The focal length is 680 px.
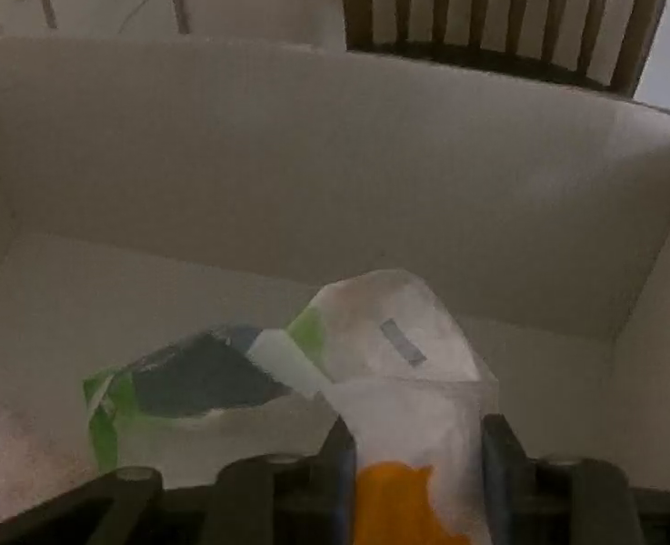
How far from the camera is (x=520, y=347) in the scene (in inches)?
9.68

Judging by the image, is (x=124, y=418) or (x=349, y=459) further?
(x=124, y=418)

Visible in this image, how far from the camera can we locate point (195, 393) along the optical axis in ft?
0.469

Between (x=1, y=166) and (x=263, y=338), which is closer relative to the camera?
(x=263, y=338)

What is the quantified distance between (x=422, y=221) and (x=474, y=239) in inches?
0.72

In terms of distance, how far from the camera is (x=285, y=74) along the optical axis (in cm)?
19.5

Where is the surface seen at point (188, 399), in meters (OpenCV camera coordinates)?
(-0.032, 0.027, 0.143)

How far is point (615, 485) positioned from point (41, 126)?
235mm

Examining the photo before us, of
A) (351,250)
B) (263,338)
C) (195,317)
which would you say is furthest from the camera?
(195,317)

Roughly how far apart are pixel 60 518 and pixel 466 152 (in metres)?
0.154

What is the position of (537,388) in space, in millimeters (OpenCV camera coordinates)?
(73, 42, 236)

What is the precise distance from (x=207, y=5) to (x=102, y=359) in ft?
3.052

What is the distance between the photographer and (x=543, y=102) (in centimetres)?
17.5

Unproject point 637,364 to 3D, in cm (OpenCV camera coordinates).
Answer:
(9.4, 2.9, 19.6)

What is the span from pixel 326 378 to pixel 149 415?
4.4cm

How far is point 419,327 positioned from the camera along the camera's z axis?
0.141 m

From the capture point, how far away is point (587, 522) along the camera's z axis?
0.246 ft

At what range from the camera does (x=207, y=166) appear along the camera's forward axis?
9.16 inches

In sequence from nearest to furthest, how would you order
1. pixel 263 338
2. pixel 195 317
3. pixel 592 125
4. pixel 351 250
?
pixel 263 338, pixel 592 125, pixel 351 250, pixel 195 317

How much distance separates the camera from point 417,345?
139 mm

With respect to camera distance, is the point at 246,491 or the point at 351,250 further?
the point at 351,250

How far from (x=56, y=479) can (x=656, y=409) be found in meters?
0.202

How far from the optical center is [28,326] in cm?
26.8
